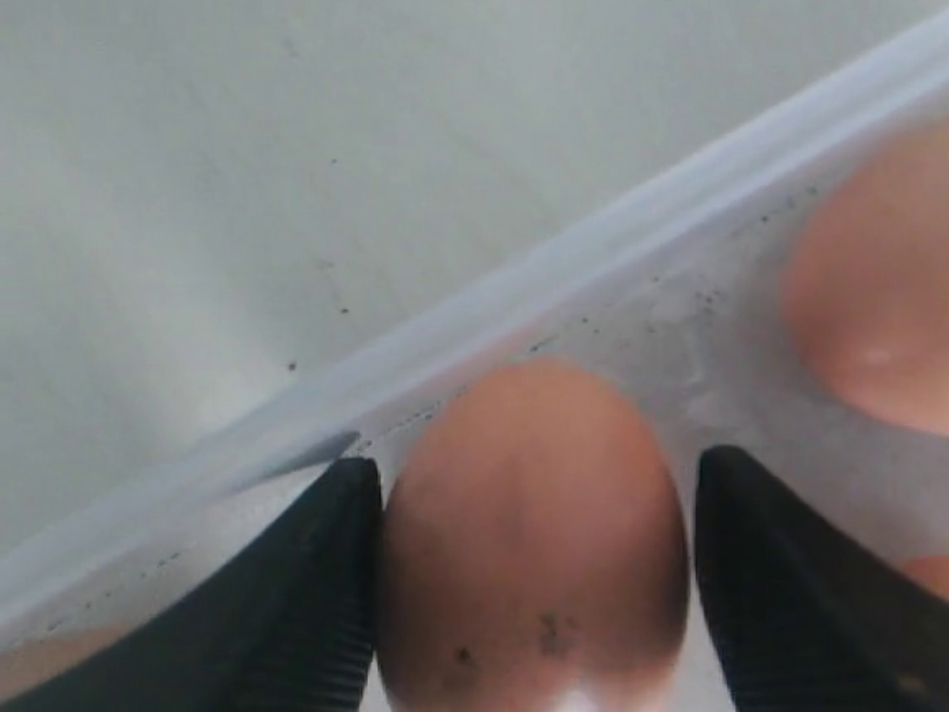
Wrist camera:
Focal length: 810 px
The camera is separated from the brown egg at (x=535, y=575) by 10 centimeters.
